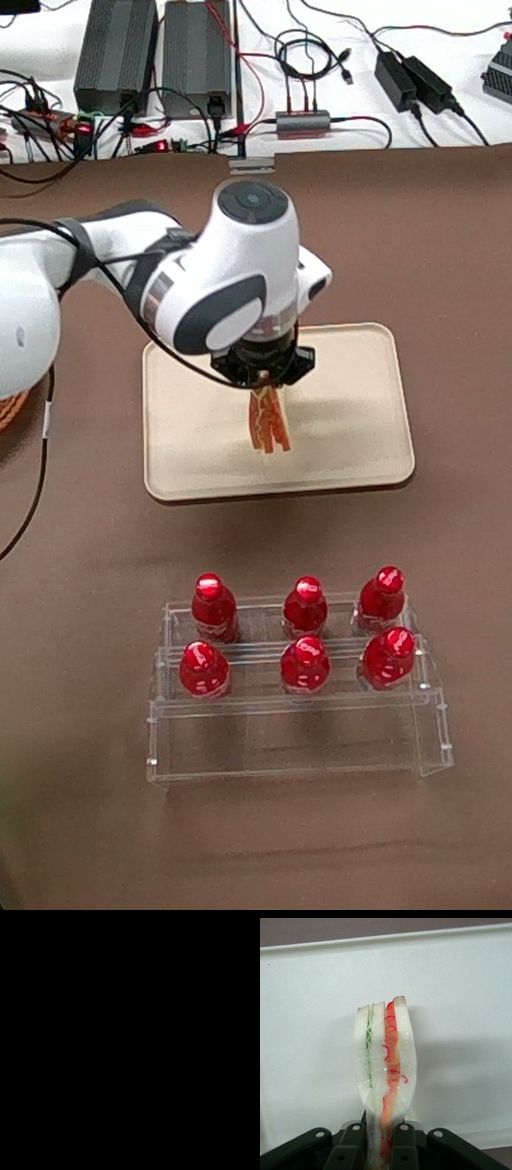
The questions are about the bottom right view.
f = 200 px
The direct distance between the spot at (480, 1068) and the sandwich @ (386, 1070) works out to 14.9 cm.
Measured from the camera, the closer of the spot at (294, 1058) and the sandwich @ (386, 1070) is the sandwich @ (386, 1070).
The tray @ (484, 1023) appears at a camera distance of 23.5 cm.
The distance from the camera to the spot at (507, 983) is 22.7 cm.
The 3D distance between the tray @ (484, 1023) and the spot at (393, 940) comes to 14.2 cm.
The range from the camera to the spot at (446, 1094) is 25.0 cm.
